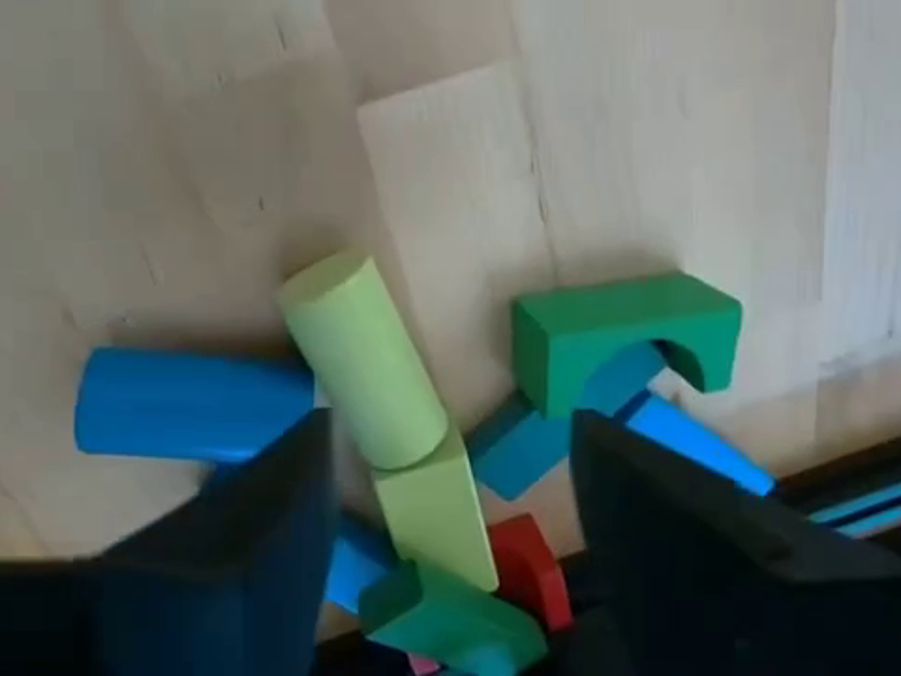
If this image were projected onto a thin screen and watched from in front of the screen, would the green block @ <577, 325> appear to the right or left of the blue block @ <171, 404>?
right
Suppose a toss meant for the red block @ <526, 562> hit the blue block @ <171, 404> instead. Did it go wide to the right or left of the target, as seen by the camera?
left
If this photo were flipped upside down, would the green block @ <577, 325> appear below the red block @ <526, 562>?
yes
